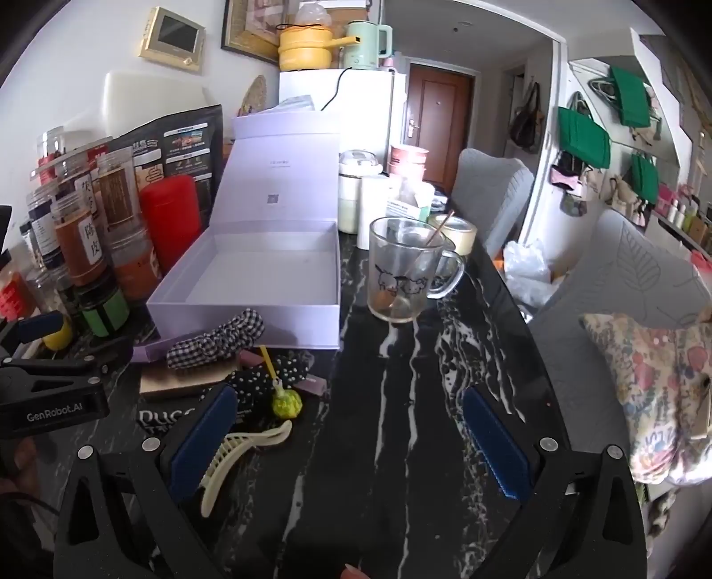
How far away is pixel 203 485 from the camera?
6.27 inches

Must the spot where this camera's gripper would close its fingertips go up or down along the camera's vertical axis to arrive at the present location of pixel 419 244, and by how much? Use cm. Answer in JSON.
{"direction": "up", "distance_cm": 11.0}

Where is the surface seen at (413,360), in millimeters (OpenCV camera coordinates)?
(69, 61, 287)

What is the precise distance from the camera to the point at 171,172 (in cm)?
37.8

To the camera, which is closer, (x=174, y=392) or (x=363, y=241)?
(x=174, y=392)

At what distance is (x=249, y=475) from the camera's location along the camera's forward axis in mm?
177

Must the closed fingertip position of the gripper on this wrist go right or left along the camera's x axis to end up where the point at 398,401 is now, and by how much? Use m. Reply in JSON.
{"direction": "right", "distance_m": 0.045}

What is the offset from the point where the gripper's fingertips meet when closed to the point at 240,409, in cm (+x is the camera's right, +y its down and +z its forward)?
(-9.2, 5.1, 7.2)

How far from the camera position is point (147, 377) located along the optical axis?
19.2cm

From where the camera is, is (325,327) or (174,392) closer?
(174,392)

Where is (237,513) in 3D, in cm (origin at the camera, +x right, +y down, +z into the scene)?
(-8.4, 15.7, 14.9)

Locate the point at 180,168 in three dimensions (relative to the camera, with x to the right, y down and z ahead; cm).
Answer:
(-30.9, -24.8, 38.7)

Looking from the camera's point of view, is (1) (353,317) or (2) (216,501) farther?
(1) (353,317)

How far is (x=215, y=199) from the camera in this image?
42.6 cm

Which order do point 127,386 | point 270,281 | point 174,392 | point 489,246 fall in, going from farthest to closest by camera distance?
1. point 489,246
2. point 270,281
3. point 127,386
4. point 174,392

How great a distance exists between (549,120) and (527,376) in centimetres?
190.9

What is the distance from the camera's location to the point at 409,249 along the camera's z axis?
259 millimetres

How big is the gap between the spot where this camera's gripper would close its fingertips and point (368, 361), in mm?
156

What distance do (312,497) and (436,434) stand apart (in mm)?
120

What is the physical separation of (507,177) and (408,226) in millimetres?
509

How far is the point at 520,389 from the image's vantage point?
0.254 m

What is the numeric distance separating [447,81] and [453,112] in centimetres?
48.2

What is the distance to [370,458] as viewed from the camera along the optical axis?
0.652 ft

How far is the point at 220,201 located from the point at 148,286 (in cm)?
19.8

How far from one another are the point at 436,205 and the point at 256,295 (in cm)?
57.6

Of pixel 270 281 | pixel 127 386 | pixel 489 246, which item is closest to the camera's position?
pixel 127 386

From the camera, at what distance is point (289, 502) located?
0.537 ft
